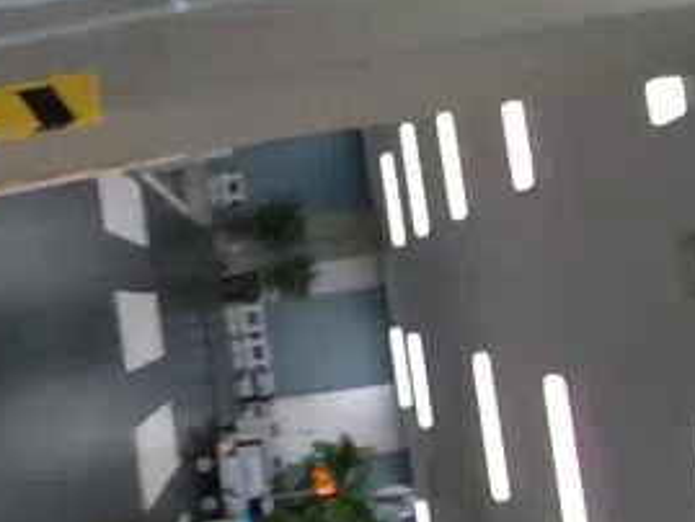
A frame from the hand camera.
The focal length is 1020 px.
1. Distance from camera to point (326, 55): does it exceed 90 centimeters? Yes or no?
yes
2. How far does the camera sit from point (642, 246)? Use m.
4.758
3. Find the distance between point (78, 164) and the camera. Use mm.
2713
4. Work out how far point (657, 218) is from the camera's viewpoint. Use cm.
453.2
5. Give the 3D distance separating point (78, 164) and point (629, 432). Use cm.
357.1
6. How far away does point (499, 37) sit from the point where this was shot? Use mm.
2149
